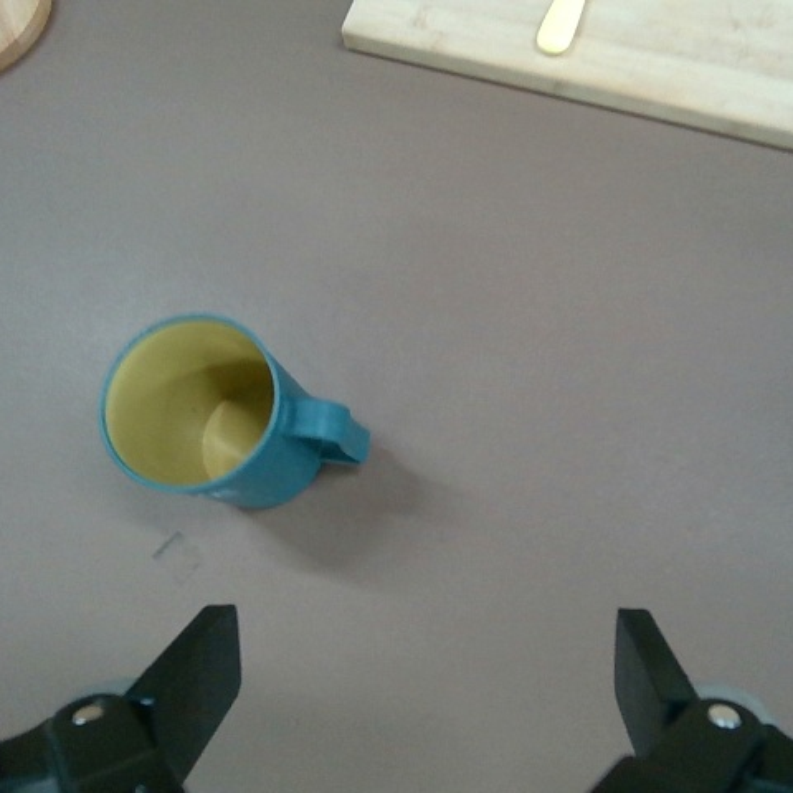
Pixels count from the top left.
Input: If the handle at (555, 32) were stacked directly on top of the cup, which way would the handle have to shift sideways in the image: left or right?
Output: Left.
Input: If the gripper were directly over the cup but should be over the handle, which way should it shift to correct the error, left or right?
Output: Right.
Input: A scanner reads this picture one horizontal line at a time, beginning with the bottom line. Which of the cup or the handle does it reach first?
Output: The cup.
